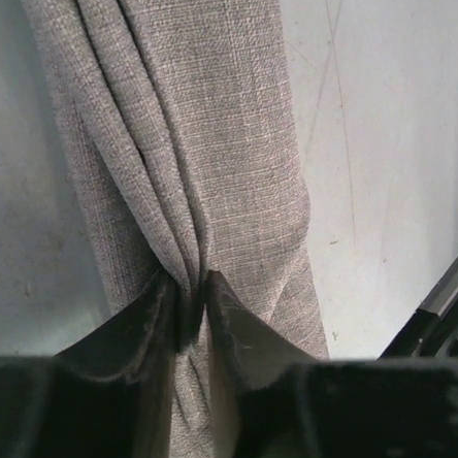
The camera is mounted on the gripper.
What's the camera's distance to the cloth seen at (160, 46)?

Along the camera's viewing axis, the cloth is 12.1 cm out.

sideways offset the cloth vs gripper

The left/right gap between the gripper fingers and the cloth measures 0.8 cm left.

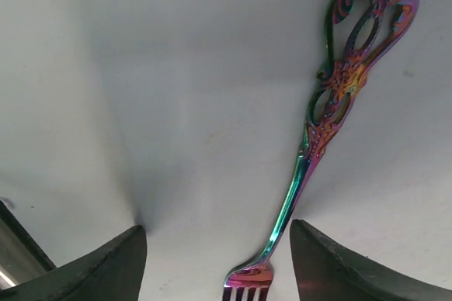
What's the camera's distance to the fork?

Along the camera's viewing axis, the fork is 10.5 cm out.

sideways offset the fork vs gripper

The left/right gap between the gripper fingers and the fork measures 4.0 cm right.

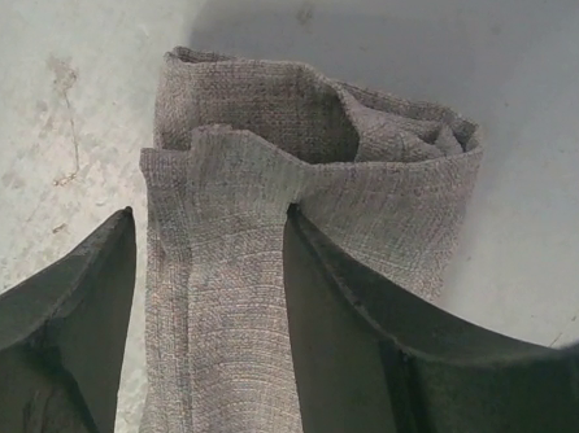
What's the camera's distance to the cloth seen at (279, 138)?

Along the camera's viewing axis, the cloth is 14.2 cm out.

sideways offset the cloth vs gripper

The left/right gap between the gripper fingers and the cloth measures 1.8 cm right.

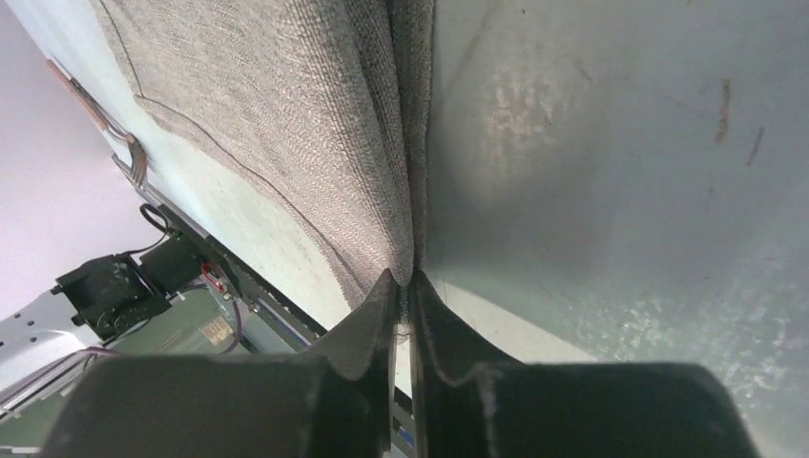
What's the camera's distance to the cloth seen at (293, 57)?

Along the camera's viewing axis, the cloth is 9.8 cm out.

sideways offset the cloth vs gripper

The left/right gap between the gripper fingers and the cloth measures 2.6 cm left.

